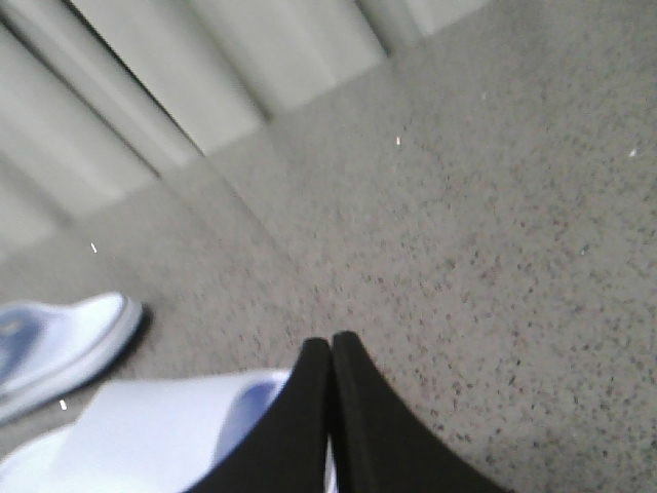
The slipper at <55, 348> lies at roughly 371mm from the camera.
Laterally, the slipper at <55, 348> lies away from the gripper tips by 200mm to the left.
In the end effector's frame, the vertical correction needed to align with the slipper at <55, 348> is 136mm down.
